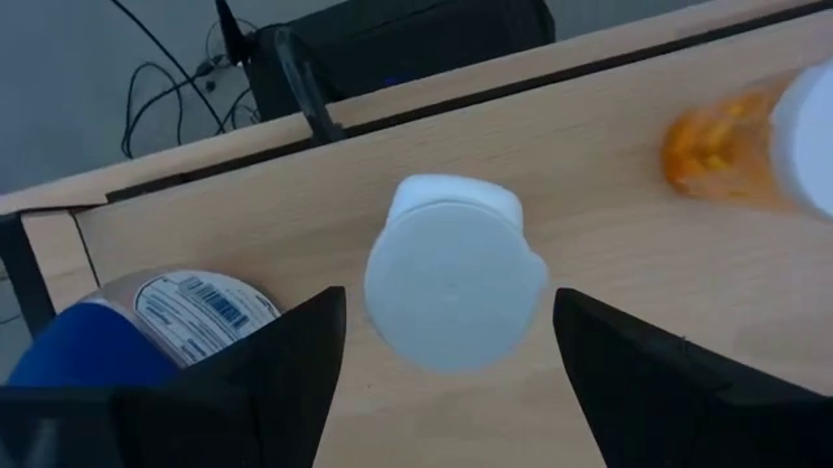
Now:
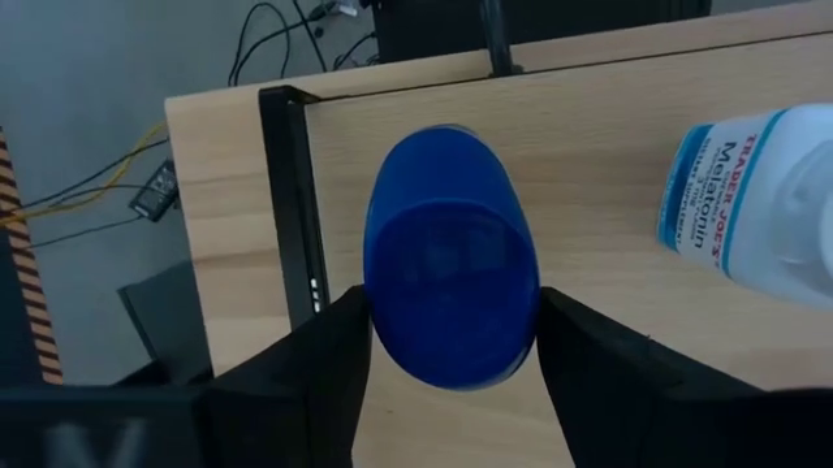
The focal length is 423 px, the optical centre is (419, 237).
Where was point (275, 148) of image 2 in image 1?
[21, 273]
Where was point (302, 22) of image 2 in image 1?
[188, 80]
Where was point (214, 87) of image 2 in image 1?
[106, 156]
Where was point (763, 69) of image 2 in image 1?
[472, 130]
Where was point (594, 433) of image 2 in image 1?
on the gripper
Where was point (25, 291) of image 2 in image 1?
out of view
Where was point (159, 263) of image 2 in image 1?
hidden
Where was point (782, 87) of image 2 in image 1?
[491, 143]
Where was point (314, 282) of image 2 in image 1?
hidden
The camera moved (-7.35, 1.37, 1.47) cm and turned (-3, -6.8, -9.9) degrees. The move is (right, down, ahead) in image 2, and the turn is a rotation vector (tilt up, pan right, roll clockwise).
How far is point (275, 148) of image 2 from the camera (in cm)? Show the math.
Match in image 1: (21, 273)
Lens distortion: small
Corrected for the turn = (21, 273) rotated by (3, 6.8, 9.9) degrees = (108, 190)
Parallax in x = 108 − 275 = -167 px
Pixels from centre = 108 − 419 = -311 px
Depth = (focal length × move right − pixels from centre × move ahead) ÷ parallax = (423 × (-7.35) − (-311) × 1.47) ÷ (-167) = (-3109.05 − (-457.17)) ÷ (-167) = -2651.88 ÷ (-167) = 15.9 cm
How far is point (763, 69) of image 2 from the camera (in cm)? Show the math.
Match in image 1: (472, 130)
Lens distortion: small
Corrected for the turn = (472, 130) rotated by (3, 6.8, 9.9) degrees = (545, 119)
Parallax in x = 545 − 763 = -218 px
Pixels from centre = 545 − 419 = 126 px
Depth = (focal length × move right − pixels from centre × move ahead) ÷ parallax = (423 × (-7.35) − 126 × 1.47) ÷ (-218) = (-3109.05 − 185.22) ÷ (-218) = -3294.27 ÷ (-218) = 15.1 cm
